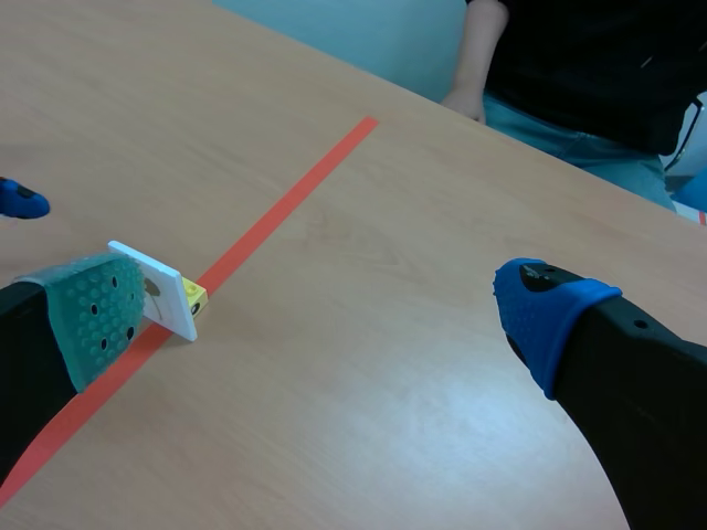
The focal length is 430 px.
Which is nearest the camera out of the spot at (151, 21) and the spot at (479, 54)? -> the spot at (151, 21)
Which is nearest the camera out of the spot at (360, 72) and the spot at (77, 406)? -> the spot at (77, 406)
Which is nearest the camera out of the spot at (146, 160) and the spot at (414, 101)? -> the spot at (146, 160)
For this image, determine the depth of the spot at (658, 237). -> 51.3 cm
Distance between the spot at (151, 21) and the spot at (77, 406) please -> 55.8 cm
